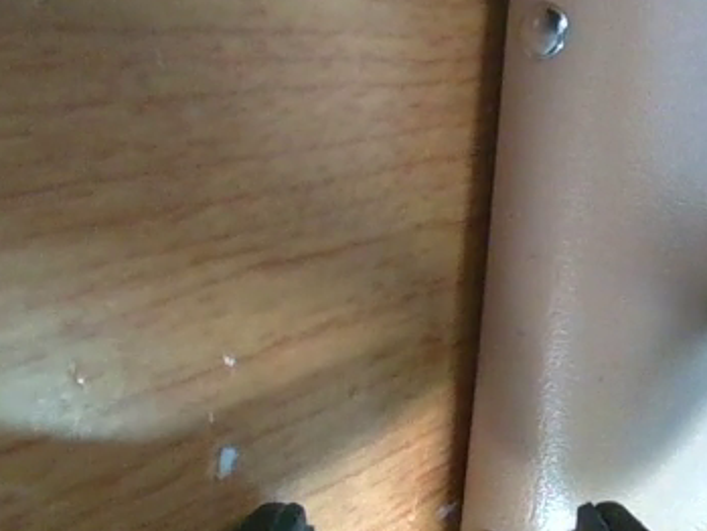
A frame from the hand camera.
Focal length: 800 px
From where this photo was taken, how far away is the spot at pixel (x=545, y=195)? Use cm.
10.1 centimeters.
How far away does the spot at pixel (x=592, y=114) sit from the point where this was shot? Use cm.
9.9 centimeters.
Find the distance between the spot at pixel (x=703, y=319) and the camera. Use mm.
127 millimeters.
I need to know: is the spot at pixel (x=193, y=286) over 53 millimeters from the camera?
Yep.
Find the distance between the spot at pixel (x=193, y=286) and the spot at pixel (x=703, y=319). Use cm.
8.6 centimeters.
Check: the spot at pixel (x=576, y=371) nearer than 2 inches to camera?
Nope.
